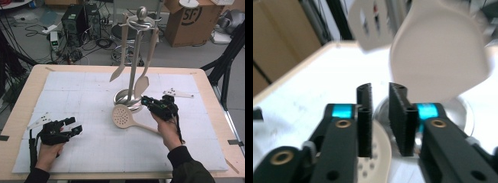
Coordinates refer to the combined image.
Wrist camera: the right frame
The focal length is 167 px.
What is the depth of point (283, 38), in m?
1.780
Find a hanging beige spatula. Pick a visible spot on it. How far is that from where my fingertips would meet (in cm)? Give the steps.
Where the fingertips would meet: pixel (376, 101), depth ~ 11.2 cm
Hanging beige spatula: pixel (437, 57), depth ~ 18.1 cm
Ahead = object depth - fingertip depth = 18.1 - 11.2 = 6.9 cm
Right of the fingertips ~ 7.2 cm
Down from the fingertips ~ -4.3 cm
Total distance = sqrt(ahead**2 + right**2 + down**2) = sqrt(6.9**2 + 7.2**2 + (-4.3)**2) = 10.9 cm
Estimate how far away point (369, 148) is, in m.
0.085
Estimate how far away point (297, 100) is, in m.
0.420
